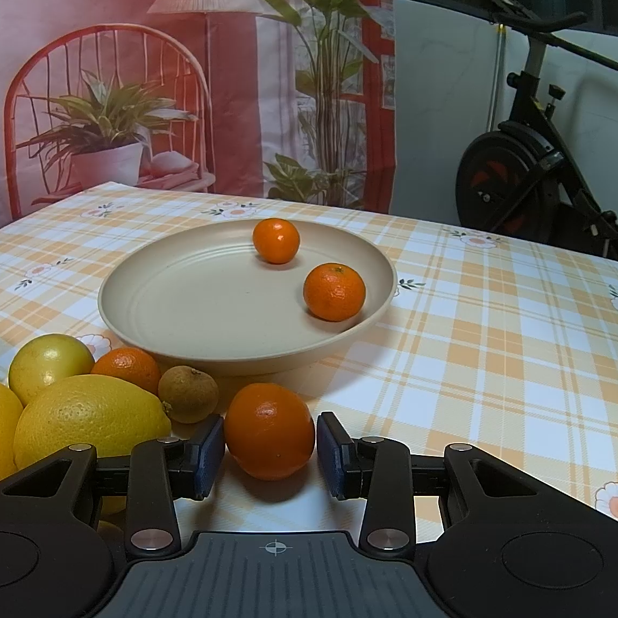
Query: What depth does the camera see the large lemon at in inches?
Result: 4.9 inches.
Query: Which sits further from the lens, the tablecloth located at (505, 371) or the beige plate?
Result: The beige plate.
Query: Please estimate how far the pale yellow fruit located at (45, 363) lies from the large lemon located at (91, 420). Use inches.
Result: 2.4 inches.
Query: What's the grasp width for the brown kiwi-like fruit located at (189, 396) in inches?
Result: 1.1 inches.
